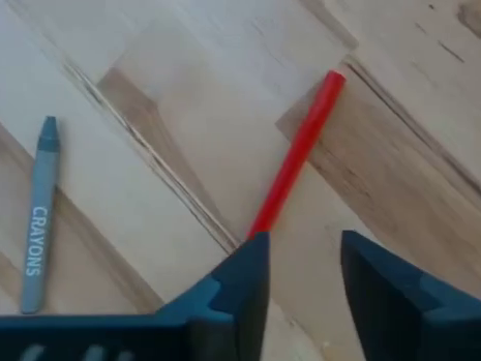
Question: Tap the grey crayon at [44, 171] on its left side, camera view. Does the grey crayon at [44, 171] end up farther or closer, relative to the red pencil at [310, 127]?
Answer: closer

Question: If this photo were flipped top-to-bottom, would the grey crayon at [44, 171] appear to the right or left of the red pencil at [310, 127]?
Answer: left

